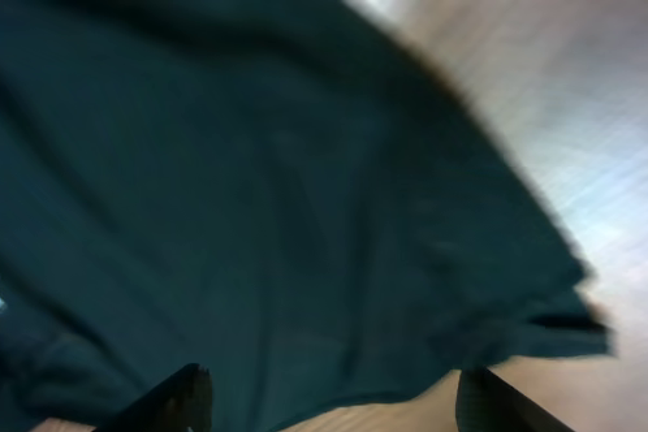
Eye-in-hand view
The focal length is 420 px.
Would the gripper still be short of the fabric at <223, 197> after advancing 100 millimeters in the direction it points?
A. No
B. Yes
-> B
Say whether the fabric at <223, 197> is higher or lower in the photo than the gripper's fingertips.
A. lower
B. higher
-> B
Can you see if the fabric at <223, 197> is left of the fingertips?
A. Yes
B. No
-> A
